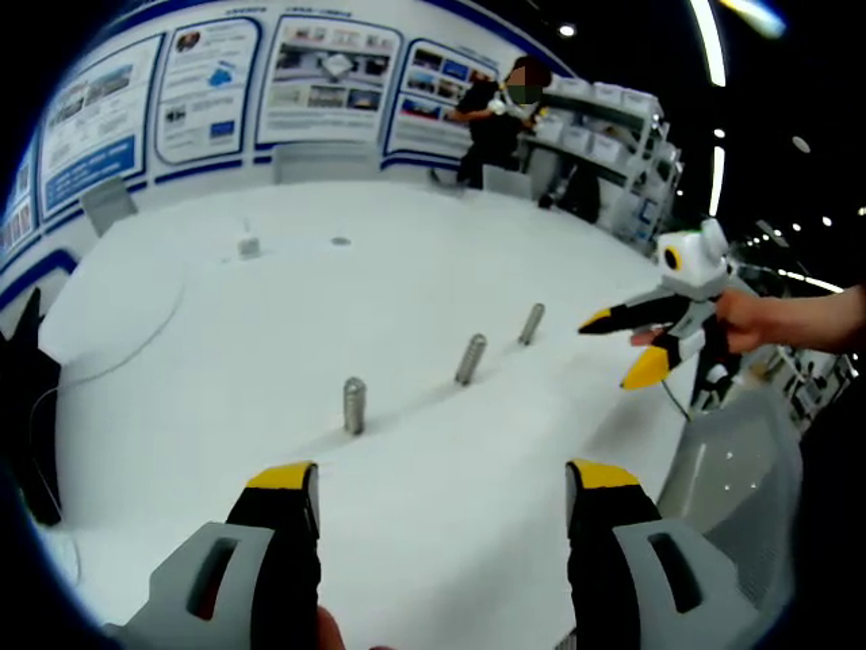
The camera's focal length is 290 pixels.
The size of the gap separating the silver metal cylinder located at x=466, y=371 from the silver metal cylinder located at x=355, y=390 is 10.5 cm.
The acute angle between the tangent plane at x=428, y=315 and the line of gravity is 90 degrees.
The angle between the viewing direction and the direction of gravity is 54 degrees.
